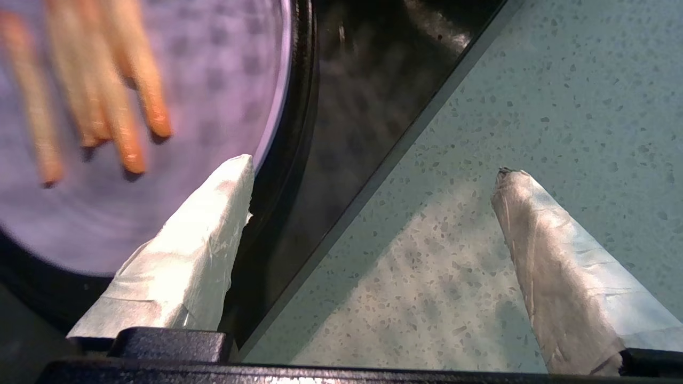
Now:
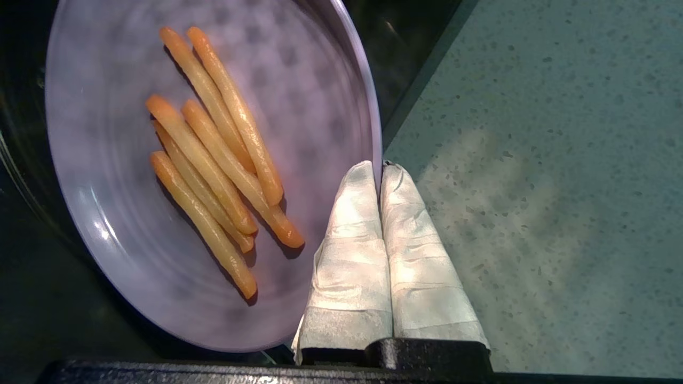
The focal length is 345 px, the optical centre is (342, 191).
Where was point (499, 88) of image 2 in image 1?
[495, 142]
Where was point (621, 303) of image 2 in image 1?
out of view
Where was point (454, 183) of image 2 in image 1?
[442, 235]
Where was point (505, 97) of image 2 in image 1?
[501, 152]
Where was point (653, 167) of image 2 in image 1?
[646, 239]
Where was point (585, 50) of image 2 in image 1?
[581, 115]
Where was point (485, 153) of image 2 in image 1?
[477, 207]
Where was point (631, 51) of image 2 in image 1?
[626, 121]
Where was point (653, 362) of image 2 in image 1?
out of view
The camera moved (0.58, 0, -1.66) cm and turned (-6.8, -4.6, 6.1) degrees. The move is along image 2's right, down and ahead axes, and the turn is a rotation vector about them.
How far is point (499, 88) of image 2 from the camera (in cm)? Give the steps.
In image 1: (495, 142)
Lens distortion: small
Corrected for the turn = (495, 142) rotated by (6.8, 4.6, -6.1) degrees = (525, 78)
Shift in x = 525 - 499 = 26 px
Pixels from centre = 525 - 342 = 183 px
Depth = (focal length * move right - pixels from centre * move ahead) / shift = (345 * 0.58 - 183 * (-1.66)) / 26 = (200.1 - (-303.78)) / 26 = 503.88 / 26 = 19.4 cm
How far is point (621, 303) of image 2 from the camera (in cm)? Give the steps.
In image 1: out of view, so can't triangulate
Estimated depth: about 18.7 cm
